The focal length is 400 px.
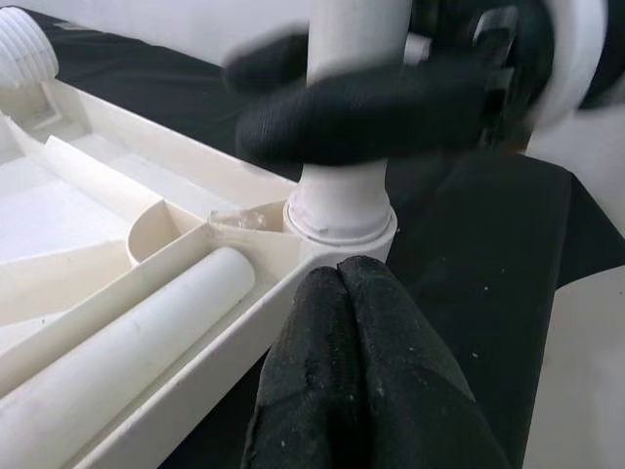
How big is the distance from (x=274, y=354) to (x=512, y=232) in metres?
0.254

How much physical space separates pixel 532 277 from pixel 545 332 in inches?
1.56

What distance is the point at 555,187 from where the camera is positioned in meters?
0.329

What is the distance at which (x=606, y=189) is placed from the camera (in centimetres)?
35.5

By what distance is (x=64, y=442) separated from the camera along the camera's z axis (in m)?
0.130

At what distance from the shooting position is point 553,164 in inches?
14.26

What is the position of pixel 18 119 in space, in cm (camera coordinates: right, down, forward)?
(-22.9, -8.9, 30.7)

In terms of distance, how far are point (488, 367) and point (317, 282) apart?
0.147 metres

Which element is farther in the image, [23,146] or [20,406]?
[23,146]

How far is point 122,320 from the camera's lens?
0.185 metres

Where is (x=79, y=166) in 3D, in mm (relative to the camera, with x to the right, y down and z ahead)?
(-160, -46, 271)

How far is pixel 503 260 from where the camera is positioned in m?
0.252

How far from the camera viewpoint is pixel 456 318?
213mm

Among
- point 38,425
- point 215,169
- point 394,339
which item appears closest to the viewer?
point 394,339

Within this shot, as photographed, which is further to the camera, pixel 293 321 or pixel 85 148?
pixel 85 148

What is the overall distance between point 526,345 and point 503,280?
4.5 cm

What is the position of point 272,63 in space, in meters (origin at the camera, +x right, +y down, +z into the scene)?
(-0.017, -0.070, 0.163)

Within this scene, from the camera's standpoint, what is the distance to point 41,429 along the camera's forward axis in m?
0.128

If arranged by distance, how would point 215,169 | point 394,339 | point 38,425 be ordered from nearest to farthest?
point 394,339, point 38,425, point 215,169

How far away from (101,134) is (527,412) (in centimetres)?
36.3

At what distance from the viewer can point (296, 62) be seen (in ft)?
0.532

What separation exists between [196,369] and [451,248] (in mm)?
183
